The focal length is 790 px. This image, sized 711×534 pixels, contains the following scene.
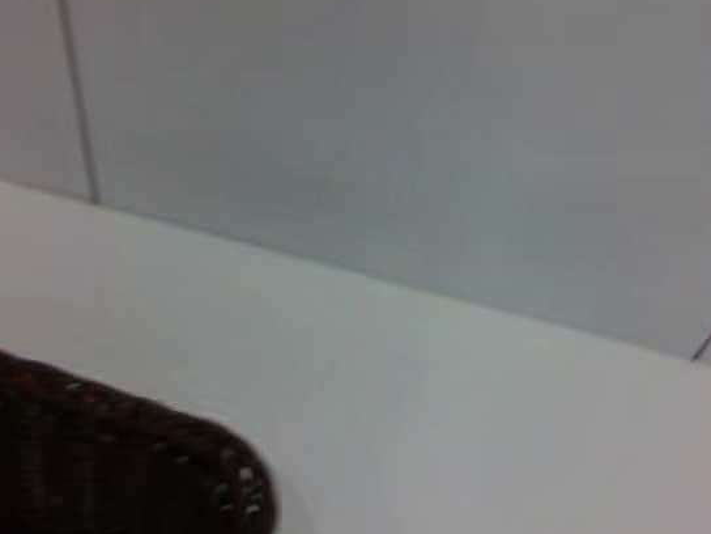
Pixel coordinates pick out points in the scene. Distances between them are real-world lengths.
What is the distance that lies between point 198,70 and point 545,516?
0.32 metres

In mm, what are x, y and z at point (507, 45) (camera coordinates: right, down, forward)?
(75, -110, 394)

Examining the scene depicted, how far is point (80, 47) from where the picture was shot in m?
0.46

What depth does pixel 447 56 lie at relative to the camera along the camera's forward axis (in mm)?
406

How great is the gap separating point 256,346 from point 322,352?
0.04m

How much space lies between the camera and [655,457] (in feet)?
1.57

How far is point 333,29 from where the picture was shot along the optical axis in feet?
1.35

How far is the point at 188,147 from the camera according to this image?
1.609 ft

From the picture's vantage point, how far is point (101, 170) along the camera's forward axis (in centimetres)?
52.6

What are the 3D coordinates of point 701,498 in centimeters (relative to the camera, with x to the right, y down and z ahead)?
(20.4, 13.6, 46.4)

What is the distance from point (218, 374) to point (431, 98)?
204 millimetres

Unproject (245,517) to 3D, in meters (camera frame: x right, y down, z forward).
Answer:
(-0.045, 0.102, 0.323)

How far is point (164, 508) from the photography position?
0.37 metres

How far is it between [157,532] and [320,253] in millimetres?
226

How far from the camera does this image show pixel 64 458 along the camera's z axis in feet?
1.20

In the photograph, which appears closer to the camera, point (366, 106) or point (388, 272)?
point (366, 106)

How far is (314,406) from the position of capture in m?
0.47

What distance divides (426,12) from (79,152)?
251mm

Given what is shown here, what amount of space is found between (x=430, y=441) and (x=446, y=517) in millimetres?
47

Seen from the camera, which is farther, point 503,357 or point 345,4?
point 503,357
